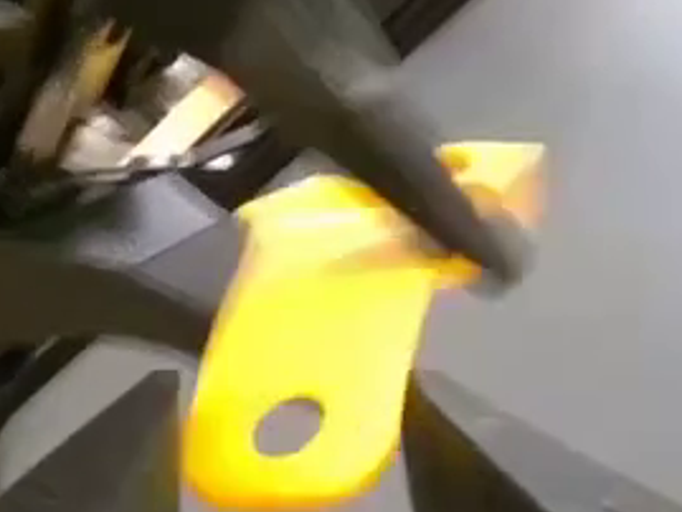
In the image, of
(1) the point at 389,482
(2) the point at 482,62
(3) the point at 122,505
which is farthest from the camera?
(2) the point at 482,62

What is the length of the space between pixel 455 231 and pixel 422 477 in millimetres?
45

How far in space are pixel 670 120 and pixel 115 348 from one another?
13.20 inches

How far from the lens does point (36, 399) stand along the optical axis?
1.759ft

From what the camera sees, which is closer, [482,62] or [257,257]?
[257,257]

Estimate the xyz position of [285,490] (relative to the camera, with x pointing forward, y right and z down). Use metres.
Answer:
(0.109, -0.008, 0.031)

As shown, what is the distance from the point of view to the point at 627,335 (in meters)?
0.284

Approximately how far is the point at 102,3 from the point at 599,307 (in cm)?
22.4

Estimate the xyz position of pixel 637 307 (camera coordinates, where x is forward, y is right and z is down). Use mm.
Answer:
(288, 96, 17)

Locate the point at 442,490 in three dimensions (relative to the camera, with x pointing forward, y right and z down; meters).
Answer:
(0.095, 0.011, 0.026)

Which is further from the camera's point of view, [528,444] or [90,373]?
[90,373]

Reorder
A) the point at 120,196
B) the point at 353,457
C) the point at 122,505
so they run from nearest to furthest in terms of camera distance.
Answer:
1. the point at 122,505
2. the point at 353,457
3. the point at 120,196

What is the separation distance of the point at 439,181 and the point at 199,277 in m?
0.048

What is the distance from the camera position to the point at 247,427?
11.4cm

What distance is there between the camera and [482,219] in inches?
5.39

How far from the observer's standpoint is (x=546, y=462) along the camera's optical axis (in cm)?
8.2

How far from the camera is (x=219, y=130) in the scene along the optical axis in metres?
0.529

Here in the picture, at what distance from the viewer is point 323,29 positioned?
0.126 meters

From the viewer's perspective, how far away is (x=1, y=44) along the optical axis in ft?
0.411

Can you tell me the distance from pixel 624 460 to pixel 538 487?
0.199m

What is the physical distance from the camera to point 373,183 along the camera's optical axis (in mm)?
129

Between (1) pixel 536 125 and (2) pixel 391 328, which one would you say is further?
(1) pixel 536 125
